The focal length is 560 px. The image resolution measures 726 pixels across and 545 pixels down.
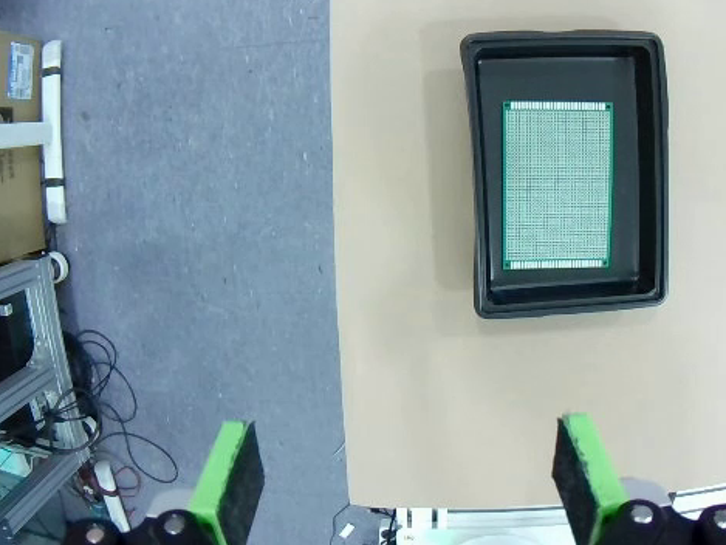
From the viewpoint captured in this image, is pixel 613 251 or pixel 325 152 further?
pixel 325 152

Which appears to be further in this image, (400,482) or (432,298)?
(400,482)

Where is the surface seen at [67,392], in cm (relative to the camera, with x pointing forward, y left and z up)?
(137.5, 82.3, -33.3)

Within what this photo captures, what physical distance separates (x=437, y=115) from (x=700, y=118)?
0.653ft

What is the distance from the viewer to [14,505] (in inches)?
42.11

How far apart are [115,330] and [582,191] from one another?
4.611ft

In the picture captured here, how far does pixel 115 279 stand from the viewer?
1.424 metres

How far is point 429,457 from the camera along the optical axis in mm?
441

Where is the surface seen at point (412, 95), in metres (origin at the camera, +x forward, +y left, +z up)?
(0.373, -0.033, 0.123)

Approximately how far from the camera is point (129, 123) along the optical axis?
1.310 meters

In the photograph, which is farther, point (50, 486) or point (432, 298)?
point (50, 486)

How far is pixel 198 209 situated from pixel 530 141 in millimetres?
1106

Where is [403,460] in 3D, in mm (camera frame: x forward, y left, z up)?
(445, -32, -156)

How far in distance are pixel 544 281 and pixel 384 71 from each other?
0.189m

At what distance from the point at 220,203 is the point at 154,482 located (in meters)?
0.915

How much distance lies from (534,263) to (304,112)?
0.967 meters

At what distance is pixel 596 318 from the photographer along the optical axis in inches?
15.56

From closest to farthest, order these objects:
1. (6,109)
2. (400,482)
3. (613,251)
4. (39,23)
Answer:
(613,251) < (400,482) < (6,109) < (39,23)

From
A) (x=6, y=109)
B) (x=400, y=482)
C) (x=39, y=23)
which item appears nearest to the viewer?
(x=400, y=482)

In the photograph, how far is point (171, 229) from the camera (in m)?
1.363

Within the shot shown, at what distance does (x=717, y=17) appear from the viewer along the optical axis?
0.326m

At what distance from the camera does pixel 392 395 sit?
0.430 metres

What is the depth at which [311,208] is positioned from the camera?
1299 mm
